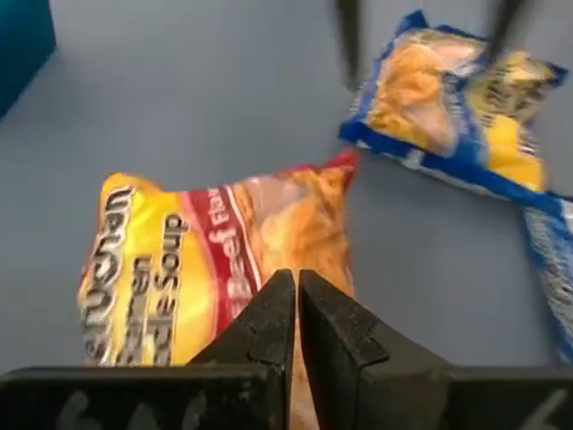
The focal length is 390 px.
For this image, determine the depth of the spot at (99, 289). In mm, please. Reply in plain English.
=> The distance between the lens and the spot at (99, 289) is 128mm.
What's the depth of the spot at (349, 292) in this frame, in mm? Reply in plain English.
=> The spot at (349, 292) appears at a camera distance of 146mm.
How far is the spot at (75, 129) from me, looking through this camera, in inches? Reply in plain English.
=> From where the picture was taken, the spot at (75, 129) is about 8.8in away.
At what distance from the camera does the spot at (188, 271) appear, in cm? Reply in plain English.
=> Looking through the camera, the spot at (188, 271) is about 13.0cm away.
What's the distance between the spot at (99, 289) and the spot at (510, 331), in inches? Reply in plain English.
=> A string stretched from the spot at (99, 289) to the spot at (510, 331) would measure 7.2in.
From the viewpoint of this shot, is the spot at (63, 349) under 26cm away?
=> Yes
